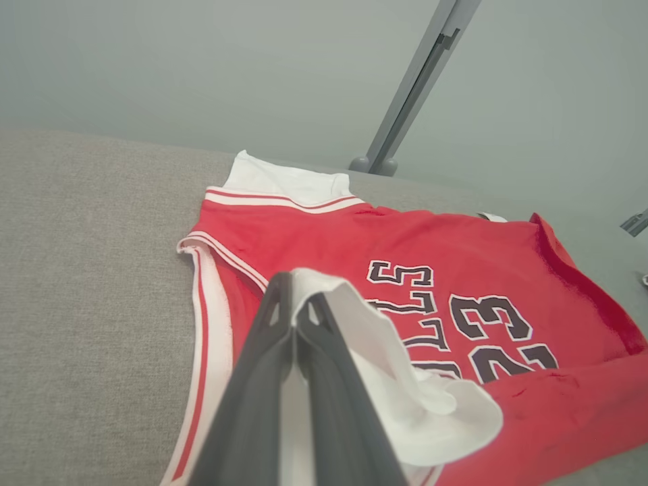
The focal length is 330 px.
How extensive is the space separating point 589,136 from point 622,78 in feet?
0.451

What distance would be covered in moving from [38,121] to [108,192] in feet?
1.364

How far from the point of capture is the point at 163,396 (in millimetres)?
169

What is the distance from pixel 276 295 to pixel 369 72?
2.003 feet

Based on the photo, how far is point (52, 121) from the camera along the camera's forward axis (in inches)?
20.41

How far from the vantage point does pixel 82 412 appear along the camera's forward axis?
15.2 centimetres

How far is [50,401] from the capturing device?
150 millimetres

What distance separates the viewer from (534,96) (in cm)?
71.7

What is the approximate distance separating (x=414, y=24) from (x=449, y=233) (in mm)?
410

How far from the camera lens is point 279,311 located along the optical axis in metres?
0.086

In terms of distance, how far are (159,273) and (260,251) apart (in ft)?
0.248

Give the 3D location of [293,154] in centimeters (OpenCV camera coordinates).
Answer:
(-6.2, -18.1, 68.8)

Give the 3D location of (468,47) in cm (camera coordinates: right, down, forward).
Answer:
(26.0, -35.1, 61.9)

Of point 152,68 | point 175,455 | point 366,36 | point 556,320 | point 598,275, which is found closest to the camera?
point 175,455

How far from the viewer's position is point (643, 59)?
69.7cm

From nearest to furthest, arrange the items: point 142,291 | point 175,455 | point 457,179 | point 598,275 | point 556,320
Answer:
point 175,455
point 142,291
point 556,320
point 598,275
point 457,179

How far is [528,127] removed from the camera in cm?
77.7

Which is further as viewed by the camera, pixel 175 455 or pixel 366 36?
pixel 366 36

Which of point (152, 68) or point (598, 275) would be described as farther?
point (152, 68)

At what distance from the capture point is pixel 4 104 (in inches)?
19.00

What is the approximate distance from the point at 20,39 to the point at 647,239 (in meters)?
1.759

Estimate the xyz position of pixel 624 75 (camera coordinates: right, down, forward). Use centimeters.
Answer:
(63.2, -35.3, 72.0)
